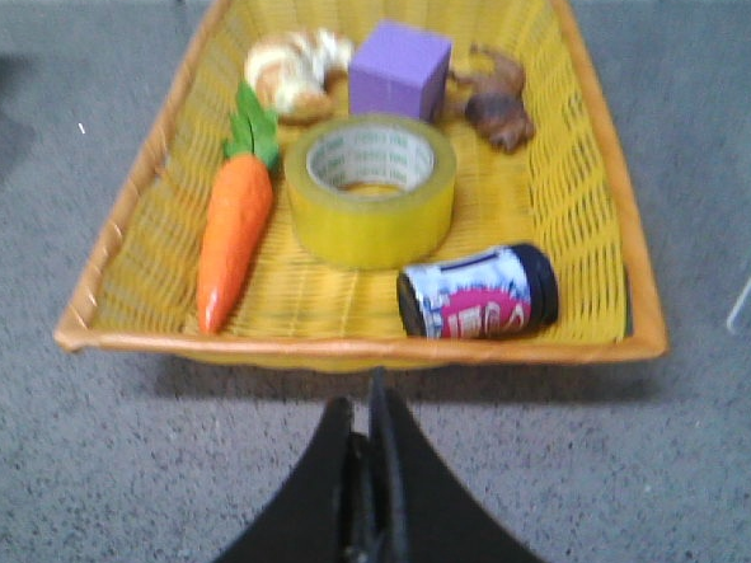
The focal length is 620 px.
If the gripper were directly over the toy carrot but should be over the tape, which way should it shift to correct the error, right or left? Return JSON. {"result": "right"}
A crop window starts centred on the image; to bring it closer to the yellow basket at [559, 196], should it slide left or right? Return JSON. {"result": "right"}
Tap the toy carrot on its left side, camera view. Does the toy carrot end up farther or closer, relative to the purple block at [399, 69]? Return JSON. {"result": "closer"}
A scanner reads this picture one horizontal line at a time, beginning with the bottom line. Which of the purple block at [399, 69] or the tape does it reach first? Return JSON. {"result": "the tape"}
